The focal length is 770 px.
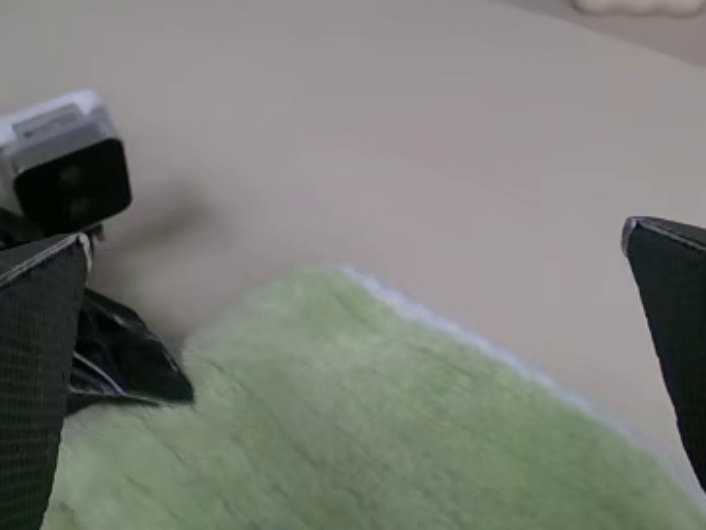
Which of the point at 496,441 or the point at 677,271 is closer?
the point at 677,271

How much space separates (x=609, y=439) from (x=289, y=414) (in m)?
0.096

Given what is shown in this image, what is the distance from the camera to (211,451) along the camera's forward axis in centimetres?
22.6

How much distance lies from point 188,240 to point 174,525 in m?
0.131

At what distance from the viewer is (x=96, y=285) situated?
286mm

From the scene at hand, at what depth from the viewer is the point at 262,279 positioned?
293 mm

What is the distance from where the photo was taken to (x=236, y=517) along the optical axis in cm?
21.1

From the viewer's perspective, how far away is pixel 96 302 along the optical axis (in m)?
0.228

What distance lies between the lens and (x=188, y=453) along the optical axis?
0.737ft

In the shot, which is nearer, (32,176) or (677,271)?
(677,271)

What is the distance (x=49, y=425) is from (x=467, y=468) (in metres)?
0.165

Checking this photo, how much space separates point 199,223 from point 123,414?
0.365 feet

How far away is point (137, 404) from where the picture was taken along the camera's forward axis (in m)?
0.229

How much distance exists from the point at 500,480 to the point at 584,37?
0.356 meters

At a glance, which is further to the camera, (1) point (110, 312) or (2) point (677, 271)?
(1) point (110, 312)

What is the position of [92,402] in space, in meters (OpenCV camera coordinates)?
(-0.078, 0.041, 0.226)

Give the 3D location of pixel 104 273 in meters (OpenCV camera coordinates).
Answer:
(-0.097, 0.003, 0.293)

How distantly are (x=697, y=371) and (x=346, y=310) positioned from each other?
0.193 m

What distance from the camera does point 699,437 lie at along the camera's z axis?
0.089 meters

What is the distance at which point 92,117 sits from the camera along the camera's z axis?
253mm

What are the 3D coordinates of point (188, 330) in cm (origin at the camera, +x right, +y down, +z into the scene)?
(-5.8, 2.3, 27.0)
